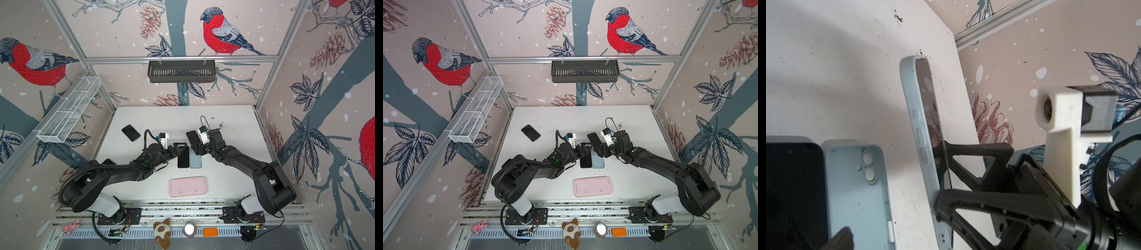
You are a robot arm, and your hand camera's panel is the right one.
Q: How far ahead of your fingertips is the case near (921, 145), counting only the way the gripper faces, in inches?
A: About 2.2 in, forward only.
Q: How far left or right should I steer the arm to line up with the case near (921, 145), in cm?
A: It's 1.1 cm left.
